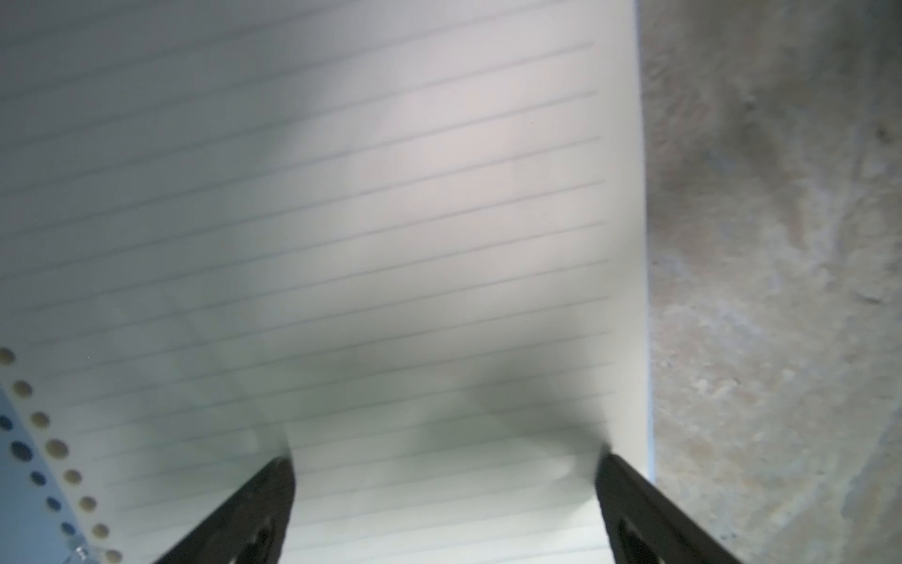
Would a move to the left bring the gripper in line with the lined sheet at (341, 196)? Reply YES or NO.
YES.
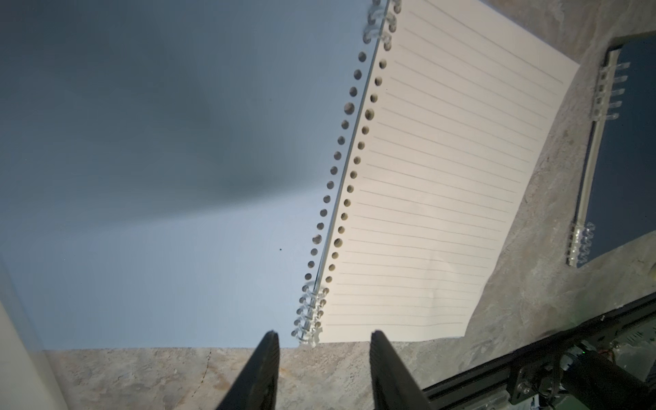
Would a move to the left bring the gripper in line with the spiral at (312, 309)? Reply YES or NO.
YES.
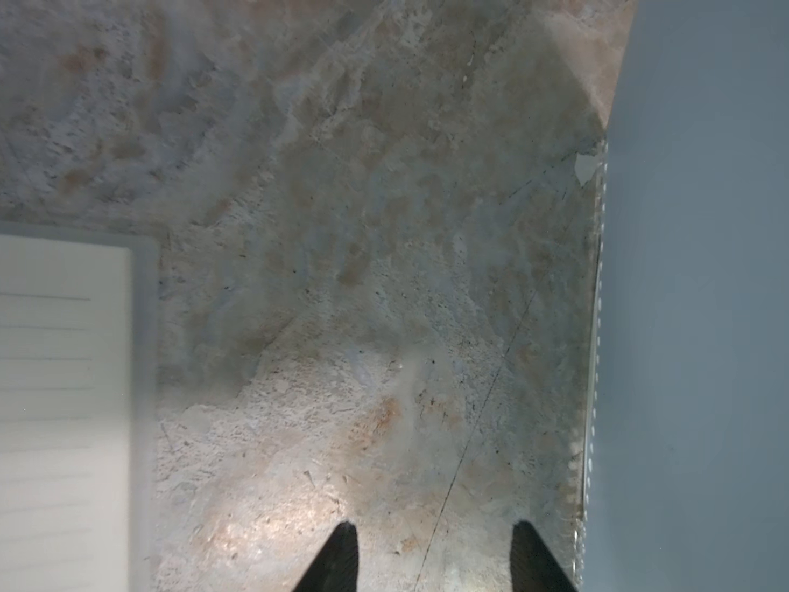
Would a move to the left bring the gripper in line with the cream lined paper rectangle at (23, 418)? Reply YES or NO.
YES.
